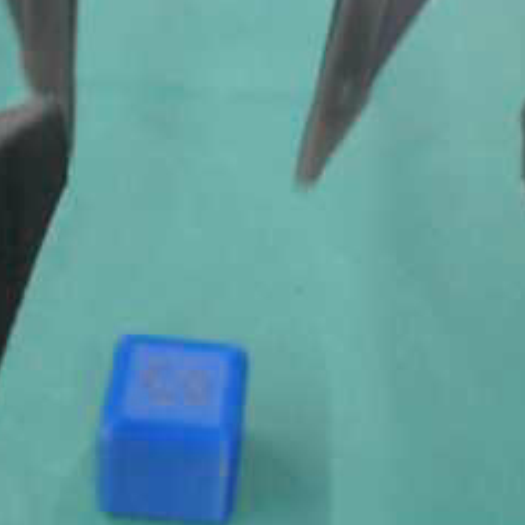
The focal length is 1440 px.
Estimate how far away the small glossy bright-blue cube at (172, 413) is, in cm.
37.9
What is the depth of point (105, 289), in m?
0.45
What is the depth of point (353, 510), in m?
0.40
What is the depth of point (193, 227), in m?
0.48
